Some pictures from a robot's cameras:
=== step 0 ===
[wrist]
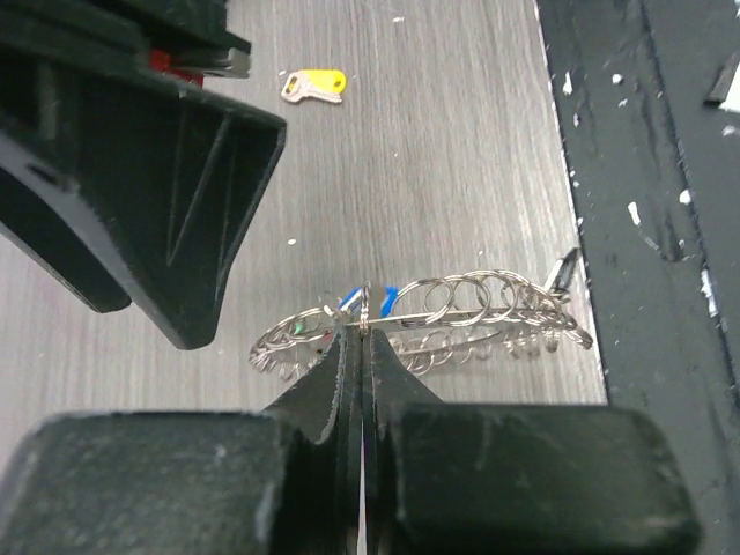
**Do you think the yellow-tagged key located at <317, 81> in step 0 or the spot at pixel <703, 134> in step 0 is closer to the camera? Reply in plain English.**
Going with the spot at pixel <703, 134> in step 0.

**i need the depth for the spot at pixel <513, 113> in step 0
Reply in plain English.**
Estimated at 29.6 centimetres.

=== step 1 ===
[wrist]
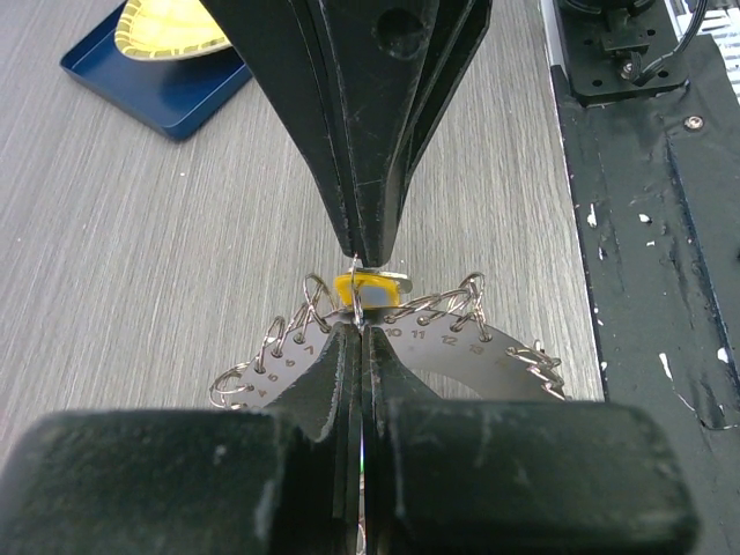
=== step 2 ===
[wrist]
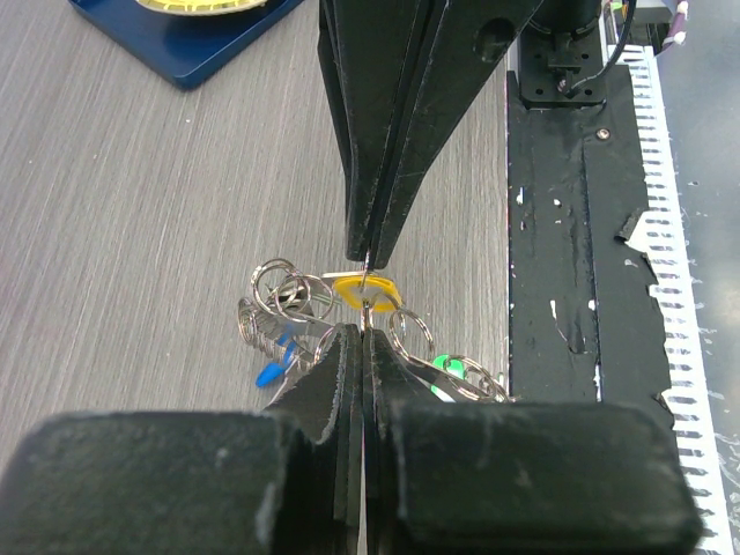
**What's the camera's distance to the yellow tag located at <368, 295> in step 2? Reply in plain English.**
Close to 16.1 centimetres.

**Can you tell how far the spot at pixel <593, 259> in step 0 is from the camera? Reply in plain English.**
26.4 centimetres, roughly.

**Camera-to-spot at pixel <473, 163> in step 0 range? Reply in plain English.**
Looks like 29.8 centimetres.

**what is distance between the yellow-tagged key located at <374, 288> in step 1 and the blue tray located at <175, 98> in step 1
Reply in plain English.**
~34.8 centimetres

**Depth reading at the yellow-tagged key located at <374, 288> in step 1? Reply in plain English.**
It's 15.0 centimetres away.

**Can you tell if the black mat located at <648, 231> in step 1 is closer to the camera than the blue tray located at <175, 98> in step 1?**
yes

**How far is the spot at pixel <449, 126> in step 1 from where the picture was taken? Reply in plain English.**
Estimated at 32.6 centimetres.

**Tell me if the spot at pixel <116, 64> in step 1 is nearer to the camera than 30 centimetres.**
no

